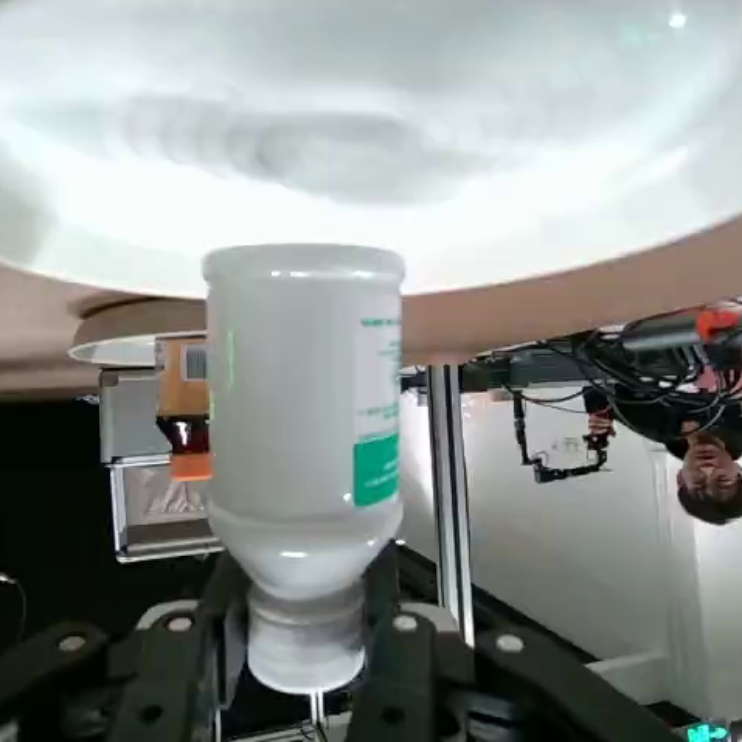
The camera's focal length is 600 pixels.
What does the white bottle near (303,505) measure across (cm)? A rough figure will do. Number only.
4
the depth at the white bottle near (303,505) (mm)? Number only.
119
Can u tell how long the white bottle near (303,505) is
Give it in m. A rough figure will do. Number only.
0.10
